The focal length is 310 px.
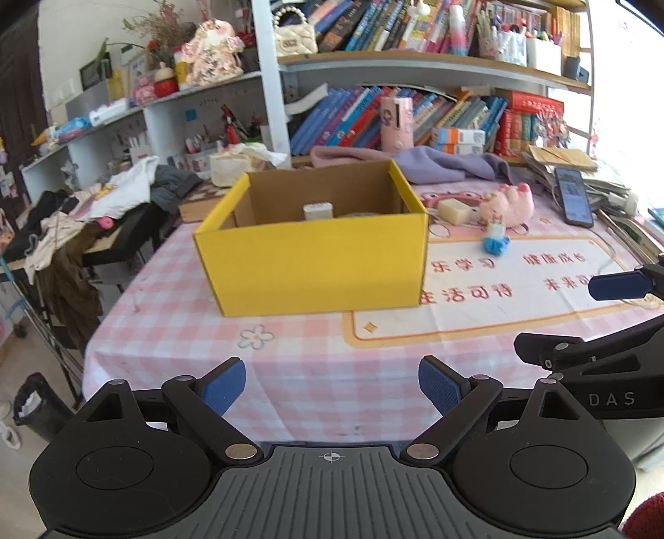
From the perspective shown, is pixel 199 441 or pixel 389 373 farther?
pixel 389 373

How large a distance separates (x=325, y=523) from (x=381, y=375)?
0.27 meters

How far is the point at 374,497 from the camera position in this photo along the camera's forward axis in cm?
4.7

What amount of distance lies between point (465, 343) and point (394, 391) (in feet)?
0.30

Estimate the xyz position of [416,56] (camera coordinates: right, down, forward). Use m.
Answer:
(0.204, -0.569, 0.592)

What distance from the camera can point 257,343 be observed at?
326 mm

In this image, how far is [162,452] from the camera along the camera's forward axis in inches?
2.12

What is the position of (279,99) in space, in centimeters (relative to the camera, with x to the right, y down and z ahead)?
(-13.3, -45.5, 64.9)

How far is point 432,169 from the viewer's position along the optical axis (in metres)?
0.65

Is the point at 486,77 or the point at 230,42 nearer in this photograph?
the point at 230,42

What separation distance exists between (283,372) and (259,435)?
170mm

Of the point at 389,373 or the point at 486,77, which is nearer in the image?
the point at 389,373

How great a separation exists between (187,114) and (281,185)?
77.2 cm

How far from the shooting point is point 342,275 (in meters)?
0.32

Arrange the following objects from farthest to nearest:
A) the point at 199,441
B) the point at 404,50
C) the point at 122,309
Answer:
1. the point at 404,50
2. the point at 122,309
3. the point at 199,441

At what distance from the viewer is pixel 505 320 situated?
317 mm

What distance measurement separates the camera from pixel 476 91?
709 millimetres

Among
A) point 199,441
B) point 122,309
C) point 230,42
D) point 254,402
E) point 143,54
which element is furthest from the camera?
point 143,54

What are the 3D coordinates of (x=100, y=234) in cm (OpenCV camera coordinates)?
(-58.1, -12.8, 60.4)

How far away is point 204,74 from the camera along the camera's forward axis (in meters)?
0.59

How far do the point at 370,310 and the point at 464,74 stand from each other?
885mm

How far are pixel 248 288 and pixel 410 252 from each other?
17.8 cm

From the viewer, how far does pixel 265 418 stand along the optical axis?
0.37m
